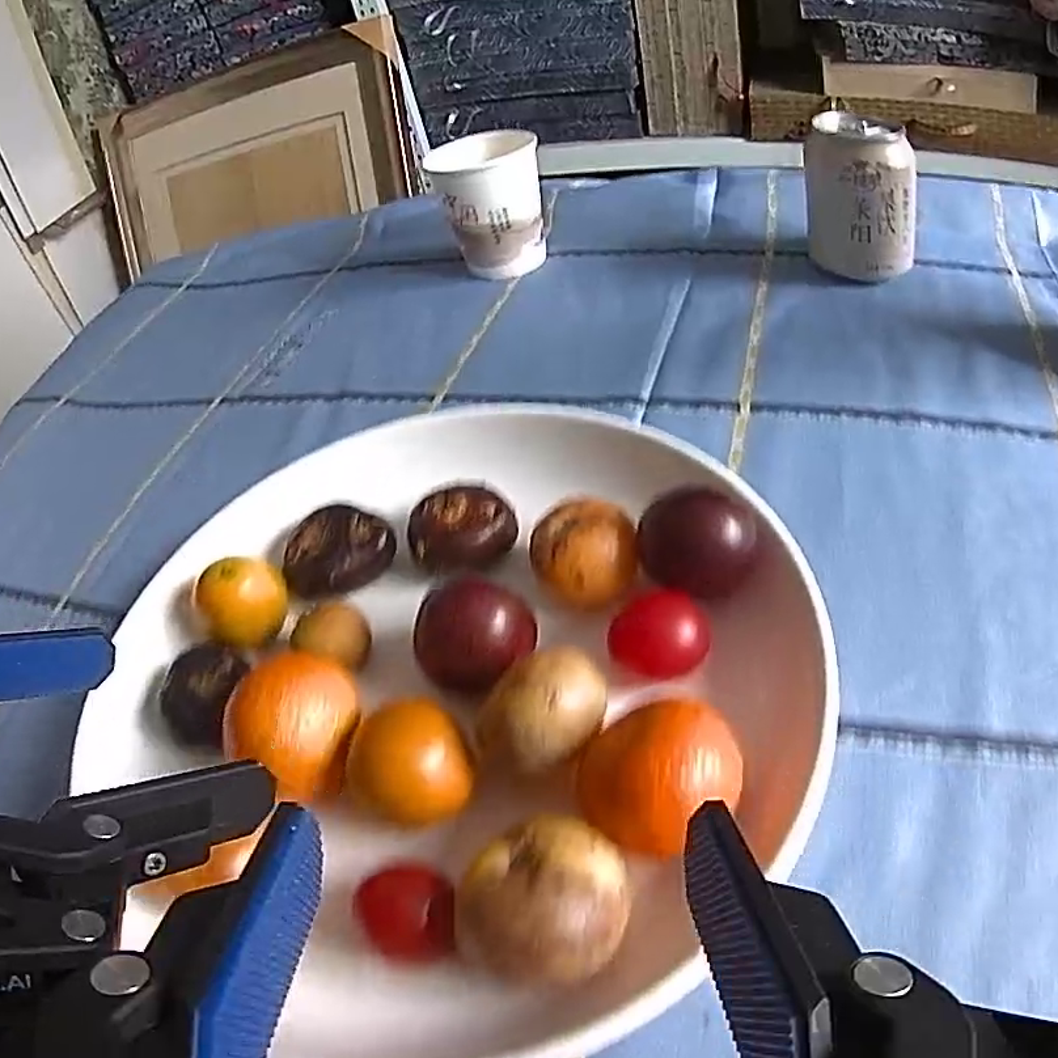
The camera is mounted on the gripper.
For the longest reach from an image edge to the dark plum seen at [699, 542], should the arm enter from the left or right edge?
left
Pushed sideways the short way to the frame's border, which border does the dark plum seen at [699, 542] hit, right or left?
right
